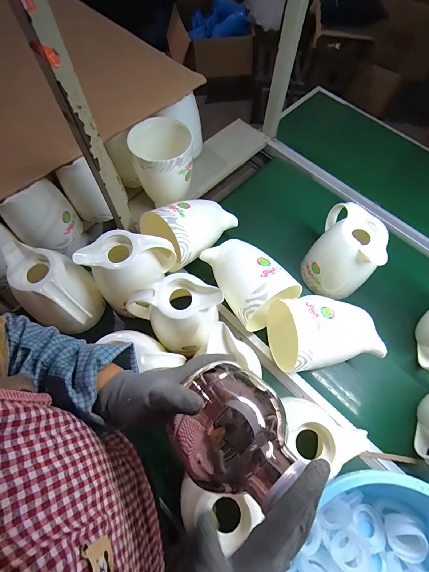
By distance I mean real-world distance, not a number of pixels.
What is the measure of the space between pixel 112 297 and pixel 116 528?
0.444 meters

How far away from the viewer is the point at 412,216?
95.5 centimetres

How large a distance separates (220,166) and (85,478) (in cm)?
81.8

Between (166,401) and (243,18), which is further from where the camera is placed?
(243,18)

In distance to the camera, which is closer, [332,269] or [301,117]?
[332,269]

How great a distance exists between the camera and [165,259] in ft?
2.206

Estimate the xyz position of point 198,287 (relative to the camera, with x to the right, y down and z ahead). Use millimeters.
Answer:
(-30, 2, 525)

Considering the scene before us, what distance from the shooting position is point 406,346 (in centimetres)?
68.1

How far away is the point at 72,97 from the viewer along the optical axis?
1.344ft

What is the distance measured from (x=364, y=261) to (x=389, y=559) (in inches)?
20.75

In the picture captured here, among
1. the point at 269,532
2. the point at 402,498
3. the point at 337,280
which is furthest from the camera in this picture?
the point at 337,280

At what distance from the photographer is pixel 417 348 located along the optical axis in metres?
0.669

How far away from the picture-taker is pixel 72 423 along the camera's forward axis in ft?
0.944

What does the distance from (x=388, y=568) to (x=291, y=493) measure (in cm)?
45.8

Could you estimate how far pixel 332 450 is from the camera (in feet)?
1.375

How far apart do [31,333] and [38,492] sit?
0.647ft

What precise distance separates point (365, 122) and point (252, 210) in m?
0.520

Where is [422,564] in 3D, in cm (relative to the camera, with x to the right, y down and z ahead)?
(35.5, 47.6, 48.6)

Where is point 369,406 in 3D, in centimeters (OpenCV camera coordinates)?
(37.7, 29.4, 69.3)

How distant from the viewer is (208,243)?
2.258 feet

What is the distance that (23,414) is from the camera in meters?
0.236

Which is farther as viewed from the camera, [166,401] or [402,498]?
[402,498]

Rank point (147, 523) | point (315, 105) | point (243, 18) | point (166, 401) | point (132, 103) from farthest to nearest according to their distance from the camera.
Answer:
point (243, 18) > point (315, 105) > point (132, 103) > point (147, 523) > point (166, 401)
